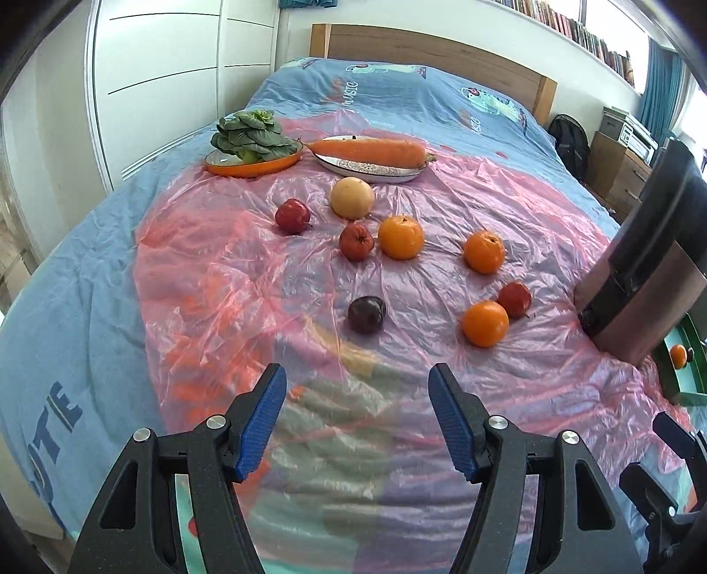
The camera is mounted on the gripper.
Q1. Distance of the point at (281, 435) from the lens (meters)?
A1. approximately 0.14 m

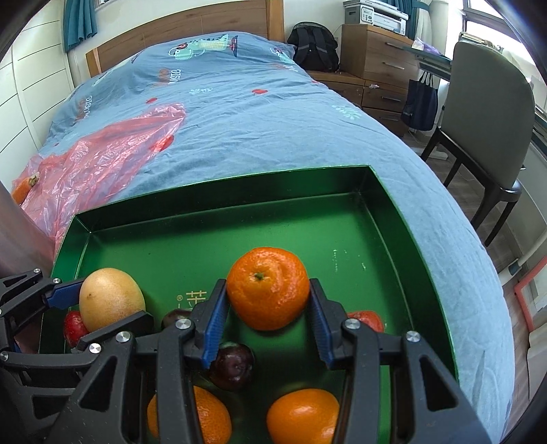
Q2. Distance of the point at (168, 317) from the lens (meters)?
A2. approximately 0.11 m

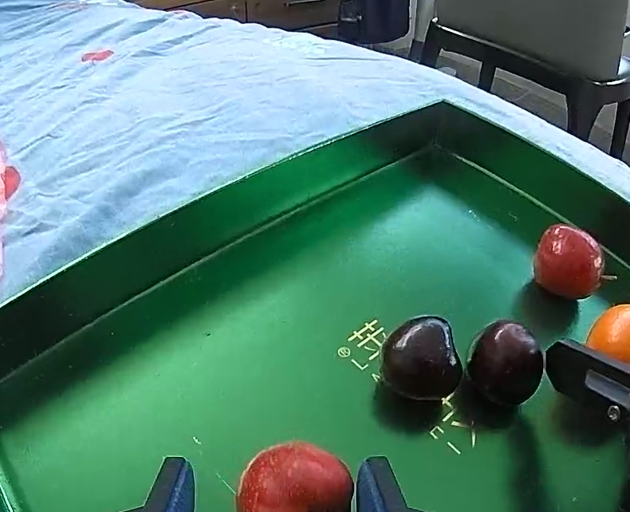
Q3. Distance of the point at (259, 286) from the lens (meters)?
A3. approximately 0.21 m

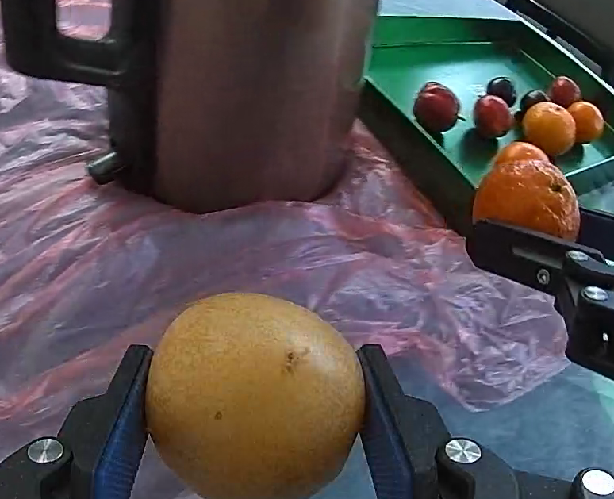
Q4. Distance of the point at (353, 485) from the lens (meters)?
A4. approximately 0.18 m

